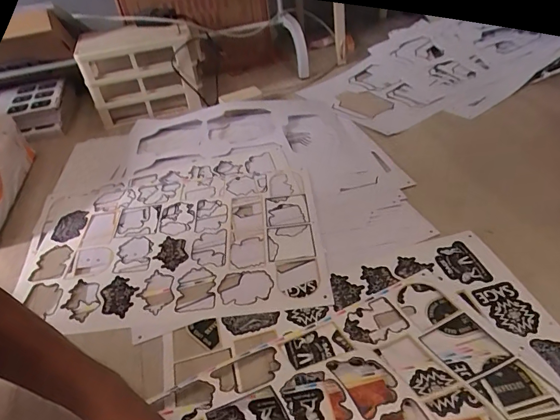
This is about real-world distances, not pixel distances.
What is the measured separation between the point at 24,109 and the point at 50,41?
17.7 cm

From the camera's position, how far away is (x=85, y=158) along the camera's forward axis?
87.7 centimetres

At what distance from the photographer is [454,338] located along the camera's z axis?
19.24 inches

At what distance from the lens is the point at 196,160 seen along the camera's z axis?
826mm

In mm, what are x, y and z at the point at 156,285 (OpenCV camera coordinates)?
(-185, 113, 599)

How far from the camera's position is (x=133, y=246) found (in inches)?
26.05

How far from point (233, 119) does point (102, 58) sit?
332 mm

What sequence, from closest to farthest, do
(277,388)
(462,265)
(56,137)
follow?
(277,388)
(462,265)
(56,137)

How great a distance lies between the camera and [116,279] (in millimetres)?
610

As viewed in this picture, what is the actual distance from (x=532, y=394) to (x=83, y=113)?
3.596 ft

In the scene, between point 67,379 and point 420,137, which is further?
point 420,137

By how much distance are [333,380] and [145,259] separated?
0.354m

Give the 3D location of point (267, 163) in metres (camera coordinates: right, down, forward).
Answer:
(-0.026, -0.091, 0.791)

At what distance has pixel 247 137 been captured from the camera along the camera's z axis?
889mm

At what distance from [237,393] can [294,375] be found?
0.065m

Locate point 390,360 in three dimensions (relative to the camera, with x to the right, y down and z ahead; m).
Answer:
(0.129, 0.176, 0.470)

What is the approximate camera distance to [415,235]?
61.9cm

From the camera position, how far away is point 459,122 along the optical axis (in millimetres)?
814

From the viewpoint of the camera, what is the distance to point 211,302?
0.565 m

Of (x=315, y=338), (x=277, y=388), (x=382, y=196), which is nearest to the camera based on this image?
(x=277, y=388)

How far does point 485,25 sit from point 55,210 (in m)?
0.989

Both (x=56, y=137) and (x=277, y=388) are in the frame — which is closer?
(x=277, y=388)
